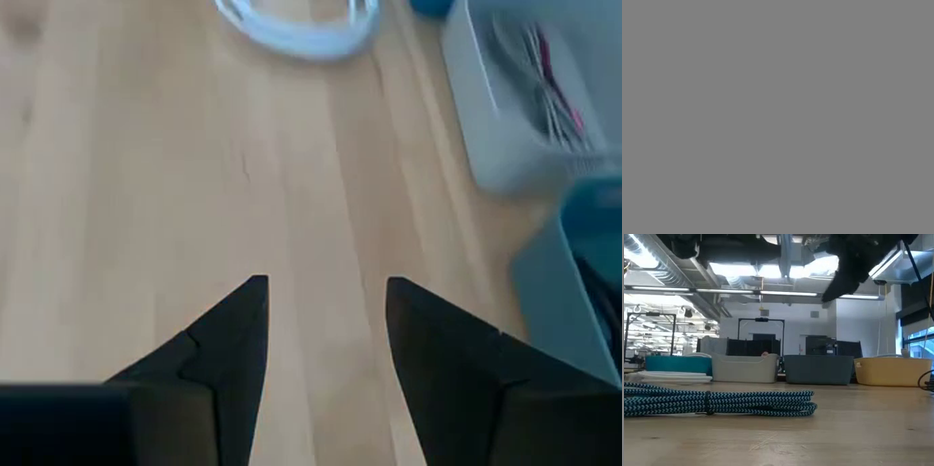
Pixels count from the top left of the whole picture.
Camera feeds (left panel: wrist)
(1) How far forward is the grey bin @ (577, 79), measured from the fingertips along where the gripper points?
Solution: Close to 31.8 cm.
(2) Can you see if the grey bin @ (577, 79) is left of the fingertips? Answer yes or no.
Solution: No.
